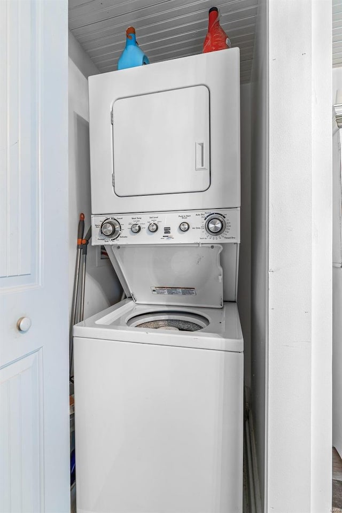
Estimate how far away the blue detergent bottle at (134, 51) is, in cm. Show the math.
Edge pixels: (131, 26), (131, 68)
Actual size ≈ 23.9 cm
Size in pixels = 68 − 26 = 42 px
Focal length ≈ 270 px
Distance from the camera = focal length × actual size ÷ size in pixels = 270 × 23.9 ÷ 42 = 153.6 cm
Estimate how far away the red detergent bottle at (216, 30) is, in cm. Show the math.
Edge pixels: (210, 8), (218, 50)
Actual size ≈ 23.2 cm
Size in pixels = √((218 − 210)² + (50 − 8)²) = 43 px
Distance from the camera = focal length × actual size ÷ size in pixels = 270 × 23.2 ÷ 43 = 145.7 cm
